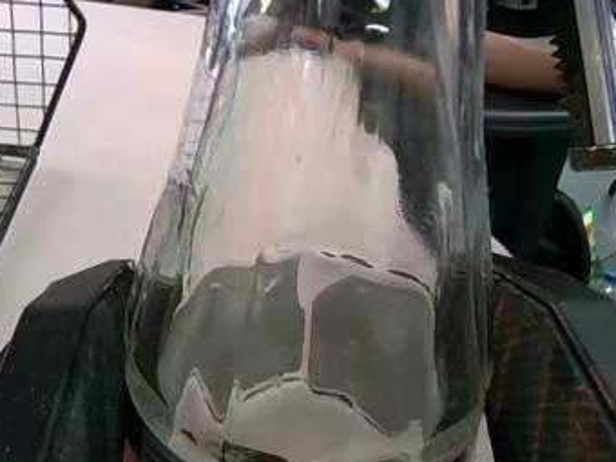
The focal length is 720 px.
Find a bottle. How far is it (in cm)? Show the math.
Location: (279, 455)
Opposite edges: (156, 213), (488, 239)
Size in the image = √((488 − 156)² + (239 − 213)²) = 333 px
Actual size ≈ 3.7 cm
Depth = focal length × actual size ÷ size in the image = 720 × 3.7 ÷ 333 = 8.0 cm
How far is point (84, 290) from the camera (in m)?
0.085
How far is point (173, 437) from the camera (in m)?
0.079
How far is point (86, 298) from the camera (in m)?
0.083
